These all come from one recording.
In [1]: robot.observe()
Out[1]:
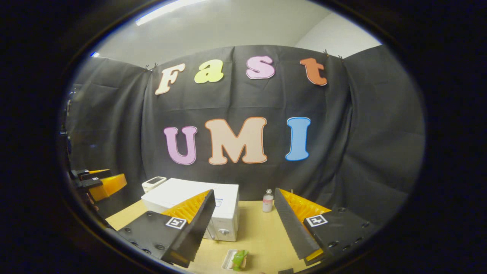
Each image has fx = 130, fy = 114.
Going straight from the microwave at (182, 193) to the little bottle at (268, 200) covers 0.46 m.
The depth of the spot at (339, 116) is 0.63 m.
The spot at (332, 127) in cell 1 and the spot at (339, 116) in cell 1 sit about 0.11 m from each other.
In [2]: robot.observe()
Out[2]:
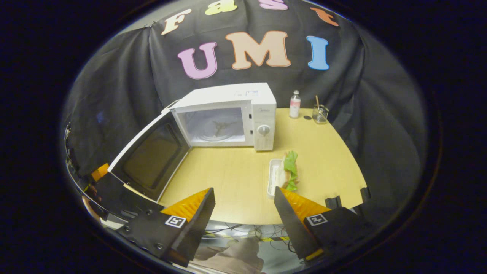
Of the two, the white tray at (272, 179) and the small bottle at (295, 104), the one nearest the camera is the white tray.
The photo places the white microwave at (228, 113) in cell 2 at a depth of 0.69 m.
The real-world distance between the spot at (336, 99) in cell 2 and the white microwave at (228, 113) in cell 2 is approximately 0.78 m.
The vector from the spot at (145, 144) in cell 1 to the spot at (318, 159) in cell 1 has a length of 1.31 m.
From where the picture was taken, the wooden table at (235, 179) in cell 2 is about 0.43 m away.
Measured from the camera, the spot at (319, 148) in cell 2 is 0.49 m away.
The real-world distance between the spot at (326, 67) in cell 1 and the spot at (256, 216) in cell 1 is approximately 1.31 m.
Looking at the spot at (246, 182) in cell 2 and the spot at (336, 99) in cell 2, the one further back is the spot at (336, 99) in cell 2.
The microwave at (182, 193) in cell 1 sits 0.46 m from the camera.
